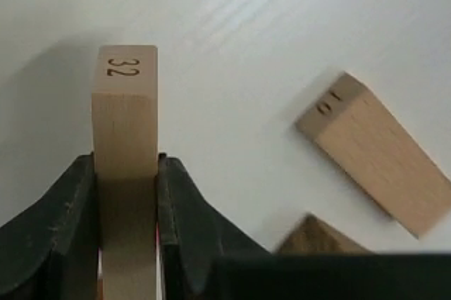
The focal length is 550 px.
Q: i wonder if the tan block @ column 378, row 152 is wider than 50mm
Yes or no?
A: No
Q: Camera distance of the tan block @ column 378, row 152 in millimeters? A rough figure will do. Tell me briefly.
A: Close to 191mm.
Q: How far into the scene is the pale rectangular block @ column 124, row 106, counting from the camera in millimeters? A rough figure will do. Tell me briefly.
A: Close to 119mm.
